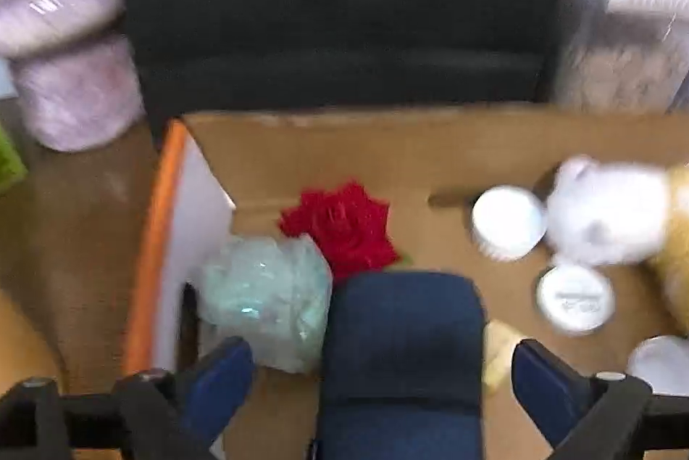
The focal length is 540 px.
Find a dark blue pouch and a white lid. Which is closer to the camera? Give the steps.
Dark blue pouch: at (403, 350), depth ≈ 22.1 cm
White lid: at (508, 221), depth ≈ 28.7 cm
Comparison: 22.1 < 28.7
Answer: dark blue pouch
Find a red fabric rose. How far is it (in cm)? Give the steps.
Location: (343, 228)
Opposite edges: (327, 189), (348, 278)
Apparent span = √((348 - 327)² + (278 - 189)²) = 91 px
Actual span ≈ 4.6 cm
Distance from the camera = focal length · actual span / apparent span = 540 · 4.6 / 91 = 27.3 cm
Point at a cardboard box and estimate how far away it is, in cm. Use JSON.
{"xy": [353, 130], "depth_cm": 27.0}
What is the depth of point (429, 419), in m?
0.199
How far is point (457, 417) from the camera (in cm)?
20.0
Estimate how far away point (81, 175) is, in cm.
31.8
